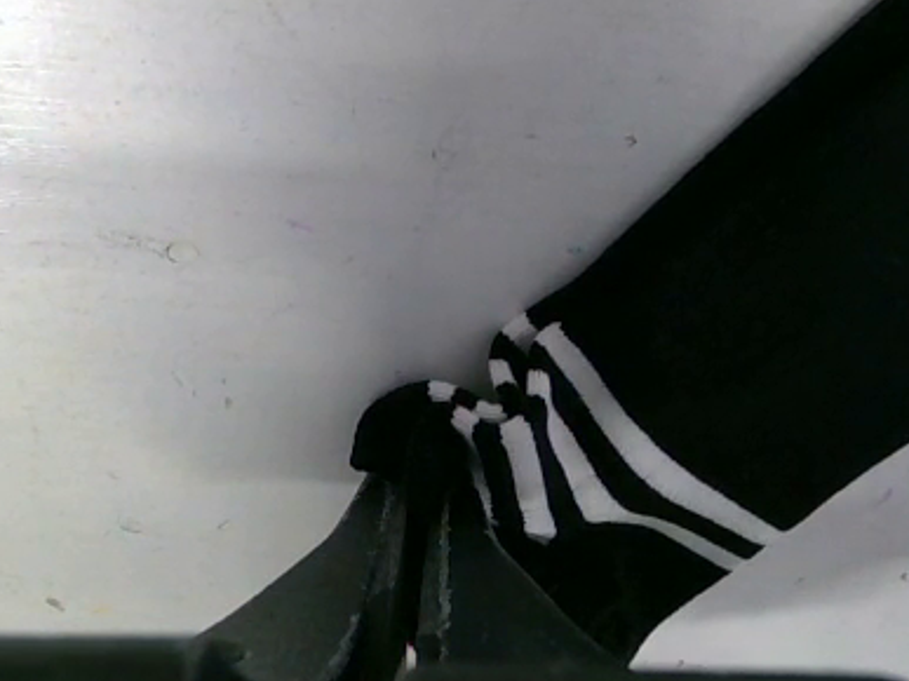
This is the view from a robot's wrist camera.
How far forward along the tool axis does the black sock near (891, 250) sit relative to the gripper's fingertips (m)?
0.021
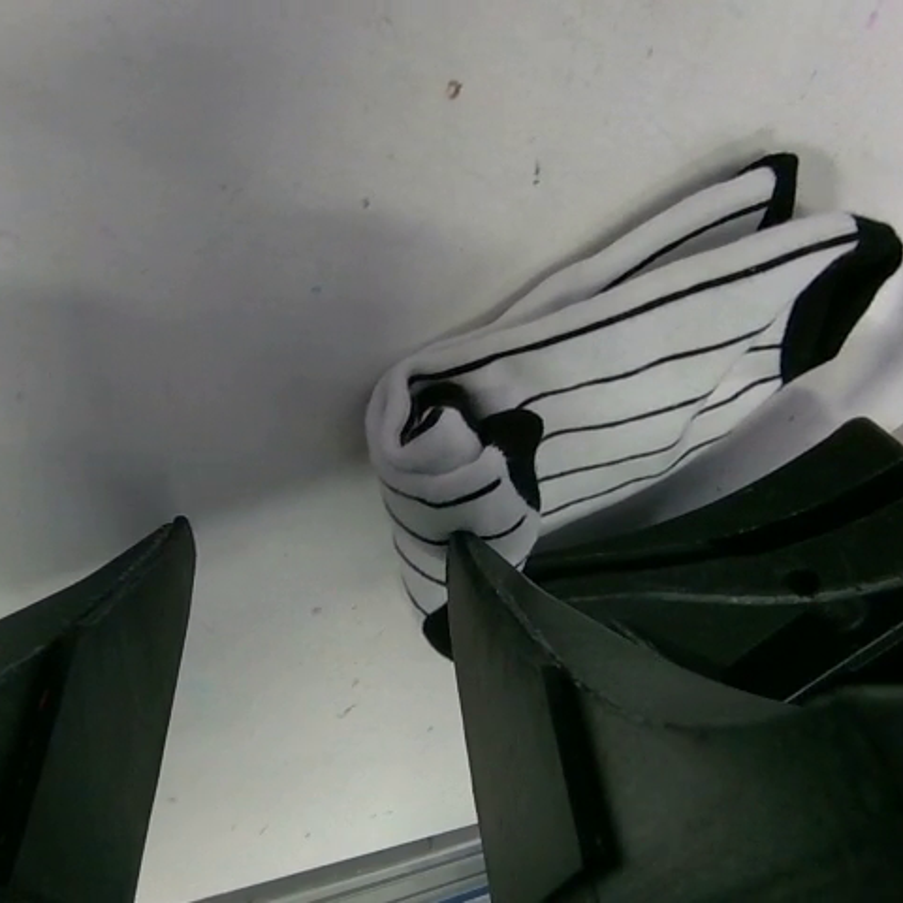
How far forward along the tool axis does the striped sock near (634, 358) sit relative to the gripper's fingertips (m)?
0.043
